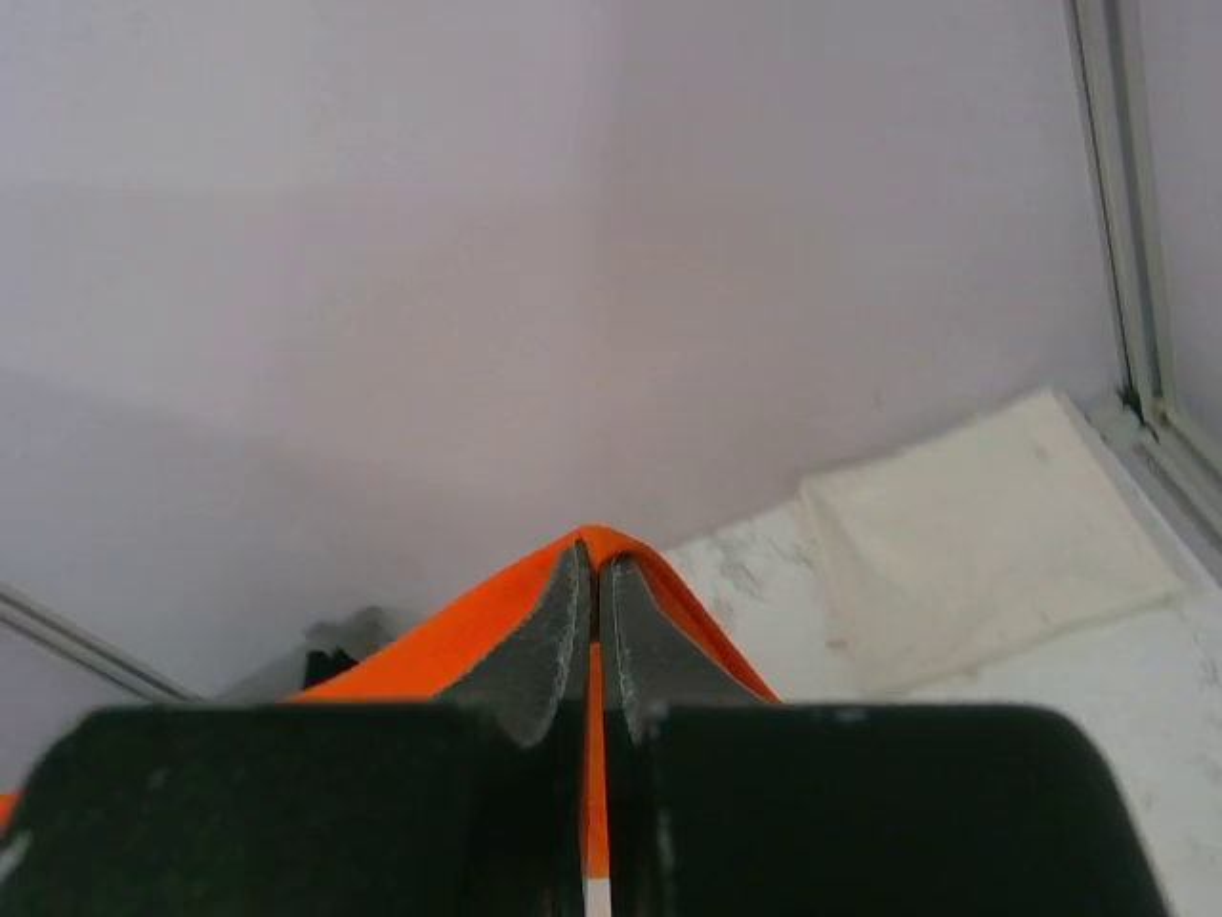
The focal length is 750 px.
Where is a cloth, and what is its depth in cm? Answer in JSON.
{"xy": [982, 543], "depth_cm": 61.5}
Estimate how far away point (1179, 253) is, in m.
0.539
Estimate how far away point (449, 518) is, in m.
0.806
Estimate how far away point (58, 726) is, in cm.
89.0
